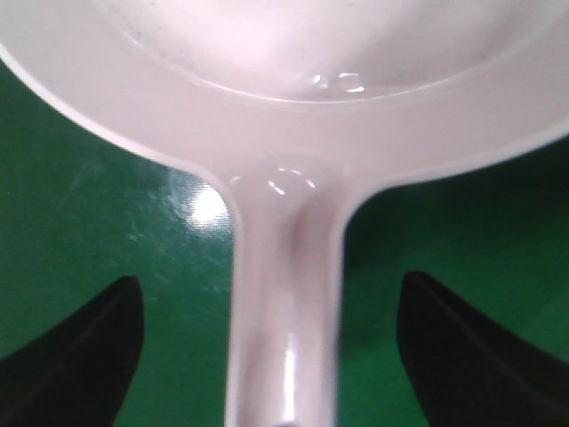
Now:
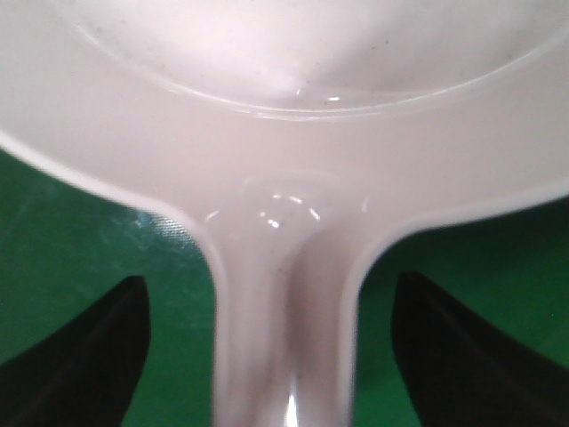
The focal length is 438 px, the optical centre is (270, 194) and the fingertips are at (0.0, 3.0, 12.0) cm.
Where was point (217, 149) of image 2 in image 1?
[239, 131]
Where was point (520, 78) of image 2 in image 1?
[494, 75]
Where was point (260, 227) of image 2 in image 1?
[268, 192]
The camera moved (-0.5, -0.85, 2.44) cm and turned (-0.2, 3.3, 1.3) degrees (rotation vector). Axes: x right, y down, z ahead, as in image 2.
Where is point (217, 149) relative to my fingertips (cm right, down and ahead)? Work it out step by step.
Match in image 1: (239, 131)
Lens distortion: small
Without the rotation = (239, 131) rotated by (0.2, -3.3, -1.3) degrees = (212, 130)
Disparity in y = 130 − 149 = -19 px
Pixels from centre = 130 − 194 = -64 px
Depth = (focal length × move down − pixels from centre × move ahead) / disparity = (438 × (-0.85) − (-64) × 2.44) / (-19) = (-372.3 − (-156.16)) / (-19) = -216.14 / (-19) = 11.4 cm
Right of the camera = (x − centre x) × depth / focal length = (217 − 270) × 11.4 / 438 = -1.4 cm
Down from the camera = (y − centre y) × depth / focal length = (149 − 194) × 11.4 / 438 = -1.2 cm
Offset = (right, down, depth) − fingertips = (-1.4, -1.2, 11.4) − (0.0, 3.0, 12.0) = (-1.4, -4.2, -0.6) cm
Is that point where the fingertips would close? no
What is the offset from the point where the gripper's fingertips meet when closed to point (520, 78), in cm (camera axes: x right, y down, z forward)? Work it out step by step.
Match in image 1: (494, 75)
Lens distortion: small
Without the rotation = (494, 75) rotated by (0.2, -3.3, -1.3) degrees = (461, 72)
Disparity in x = 461 − 520 = -59 px
Pixels from centre = 461 − 270 = 191 px
Depth = (focal length × move right − pixels from centre × move ahead) / disparity = (438 × (-0.5) − 191 × 2.44) / (-59) = (-219 − 466.04) / (-59) = -685.04 / (-59) = 11.6 cm
Right of the camera = (x − centre x) × depth / focal length = (520 − 270) × 11.6 / 438 = 6.6 cm
Down from the camera = (y − centre y) × depth / focal length = (78 − 194) × 11.6 / 438 = -3.1 cm
Offset = (right, down, depth) − fingertips = (6.6, -3.1, 11.6) − (0.0, 3.0, 12.0) = (6.6, -6.1, -0.4) cm
Is that point where the fingertips would close? no
